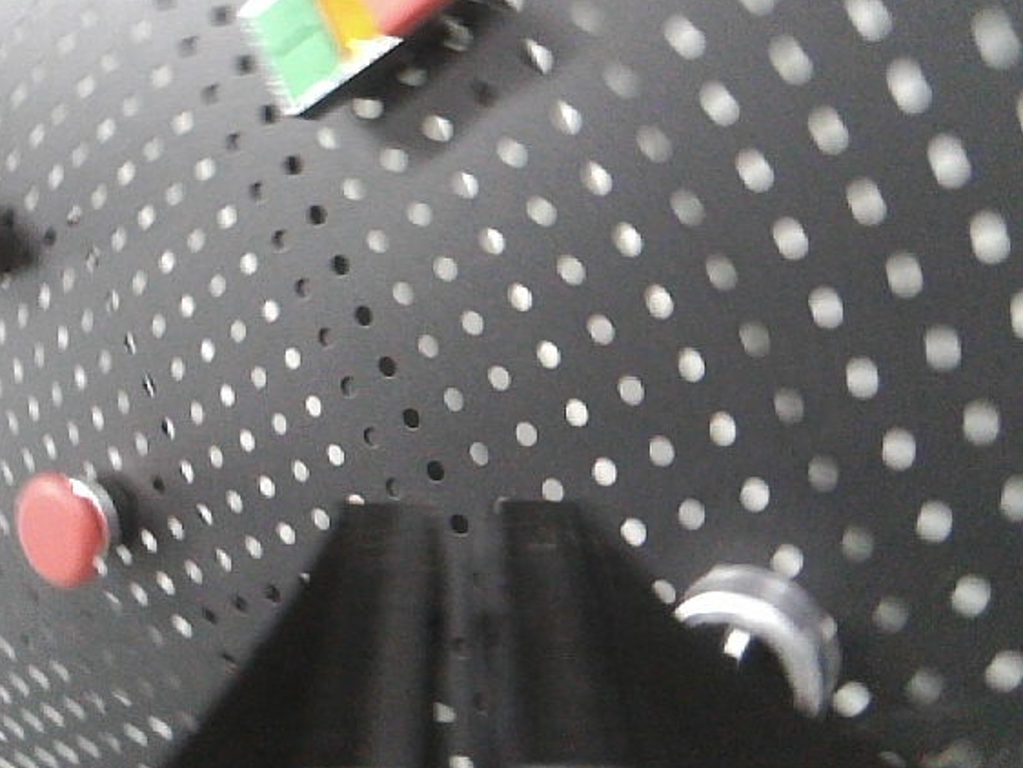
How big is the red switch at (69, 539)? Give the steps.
Real size ≈ 3.8 cm
Opposite edges: (69, 479), (69, 586)
Apparent size = 586 - 479 = 107 px
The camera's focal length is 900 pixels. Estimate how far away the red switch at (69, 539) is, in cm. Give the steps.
Distance from the camera = focal length · real size / apparent size = 900 · 3.8 / 107 = 32.0 cm
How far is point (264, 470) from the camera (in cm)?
28.5
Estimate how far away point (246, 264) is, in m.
0.277
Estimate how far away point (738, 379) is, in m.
0.198
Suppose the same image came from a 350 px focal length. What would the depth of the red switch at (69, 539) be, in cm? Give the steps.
Distance from the camera = focal length · real size / apparent size = 350 · 3.8 / 107 = 12.4 cm
